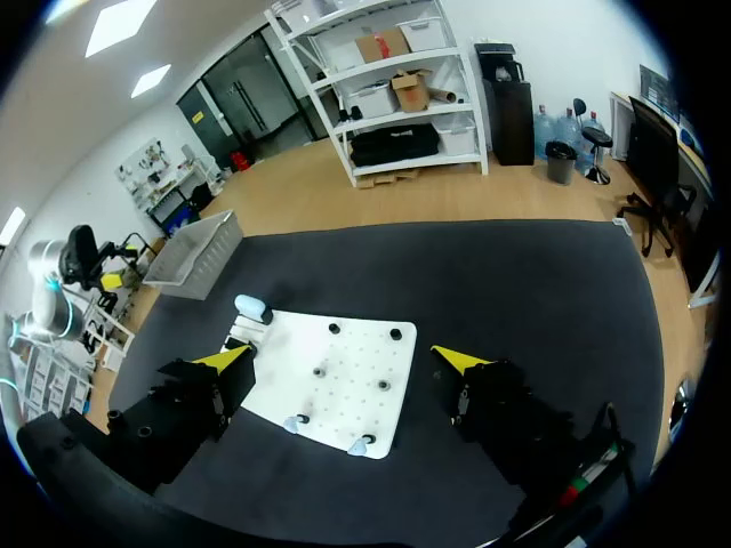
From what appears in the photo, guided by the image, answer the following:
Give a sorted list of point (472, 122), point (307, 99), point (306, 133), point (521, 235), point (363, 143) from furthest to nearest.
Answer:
point (306, 133), point (307, 99), point (363, 143), point (472, 122), point (521, 235)

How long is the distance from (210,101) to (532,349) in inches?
199.91

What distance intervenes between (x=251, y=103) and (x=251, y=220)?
241.7cm

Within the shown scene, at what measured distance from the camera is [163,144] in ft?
10.35

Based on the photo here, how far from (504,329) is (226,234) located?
0.59 meters

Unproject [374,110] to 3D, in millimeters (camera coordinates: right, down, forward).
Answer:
(172, -1141, 1490)

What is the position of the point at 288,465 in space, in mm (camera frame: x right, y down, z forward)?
(-72, 231, 204)

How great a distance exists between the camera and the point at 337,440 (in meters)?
0.21

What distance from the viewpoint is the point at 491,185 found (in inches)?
57.55

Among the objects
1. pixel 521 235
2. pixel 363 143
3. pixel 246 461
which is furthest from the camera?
pixel 363 143

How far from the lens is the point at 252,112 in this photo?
126.92 inches

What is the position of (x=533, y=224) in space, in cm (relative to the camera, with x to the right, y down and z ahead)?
(28.3, -6.6, 29.1)

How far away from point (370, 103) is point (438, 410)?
71.58 inches

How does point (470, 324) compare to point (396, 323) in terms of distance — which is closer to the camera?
point (470, 324)

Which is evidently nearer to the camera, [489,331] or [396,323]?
[489,331]

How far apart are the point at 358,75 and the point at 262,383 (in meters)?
2.19

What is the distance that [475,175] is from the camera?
1.60 metres

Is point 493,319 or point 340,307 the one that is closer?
point 493,319

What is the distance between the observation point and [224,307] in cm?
43.2

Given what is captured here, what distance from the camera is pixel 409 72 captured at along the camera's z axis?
125.9 cm

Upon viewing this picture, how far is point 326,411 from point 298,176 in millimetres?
2874

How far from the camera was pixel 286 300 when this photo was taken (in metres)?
0.38

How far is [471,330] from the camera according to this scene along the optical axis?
0.24 m
